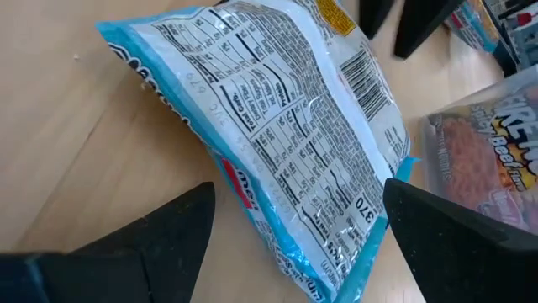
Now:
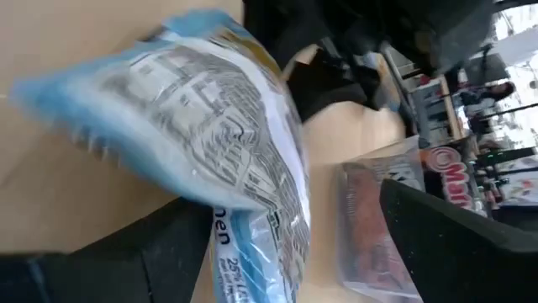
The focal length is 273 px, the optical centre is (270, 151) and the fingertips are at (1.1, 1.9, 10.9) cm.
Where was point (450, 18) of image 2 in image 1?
out of view
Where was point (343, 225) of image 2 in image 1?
[435, 186]
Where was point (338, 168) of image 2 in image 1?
[424, 122]
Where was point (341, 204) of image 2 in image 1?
[431, 162]
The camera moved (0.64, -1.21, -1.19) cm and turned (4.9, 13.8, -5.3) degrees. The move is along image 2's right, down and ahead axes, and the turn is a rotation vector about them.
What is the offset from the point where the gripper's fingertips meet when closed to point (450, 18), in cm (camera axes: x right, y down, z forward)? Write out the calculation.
In image 1: out of view, so can't triangulate
Estimated depth ≈ 12.9 cm
Right of the camera = (x − centre x) × depth / focal length = (450 − 270) × 12.9 / 273 = 8.5 cm
Down from the camera = (y − centre y) × depth / focal length = (18 − 151) × 12.9 / 273 = -6.3 cm
From the fingertips = (right, down, depth) − fingertips = (8.5, -6.3, 12.9) − (1.1, 1.9, 10.9) = (7.4, -8.2, 2.0) cm
Would closing now pinch that exact spot? no
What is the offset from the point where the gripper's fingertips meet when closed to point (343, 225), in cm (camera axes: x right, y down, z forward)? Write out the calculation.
In image 1: (435, 186)
Lens distortion: small, but the parallax is too slight for a reliable depth
Estimated depth ≈ 25.2 cm
Right of the camera = (x − centre x) × depth / focal length = (343 − 270) × 25.2 / 273 = 6.7 cm
Down from the camera = (y − centre y) × depth / focal length = (225 − 151) × 25.2 / 273 = 6.8 cm
From the fingertips = (right, down, depth) − fingertips = (6.7, 6.8, 25.2) − (1.1, 1.9, 10.9) = (5.6, 4.9, 14.3) cm
Would closing now pinch that exact spot? no
